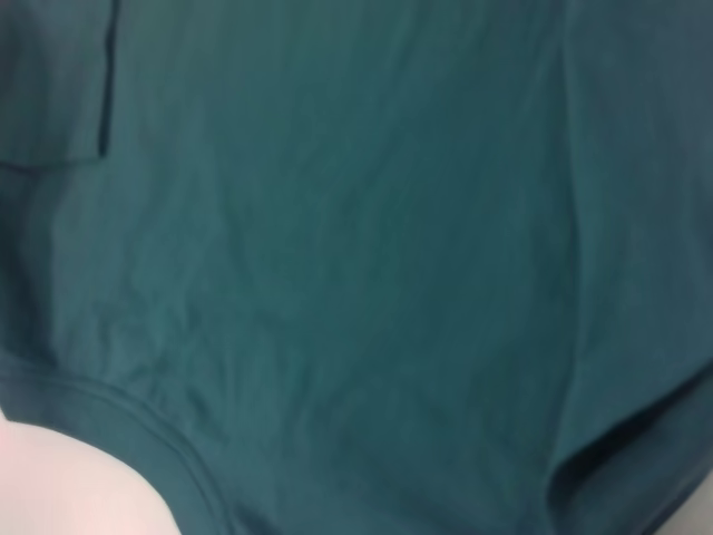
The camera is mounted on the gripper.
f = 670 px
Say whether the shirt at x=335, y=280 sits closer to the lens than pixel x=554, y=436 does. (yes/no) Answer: no
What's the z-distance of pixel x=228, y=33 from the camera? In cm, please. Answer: 31.9 cm
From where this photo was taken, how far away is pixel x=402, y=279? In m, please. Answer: 0.243 m
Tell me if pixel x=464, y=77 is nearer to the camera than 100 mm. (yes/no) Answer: no
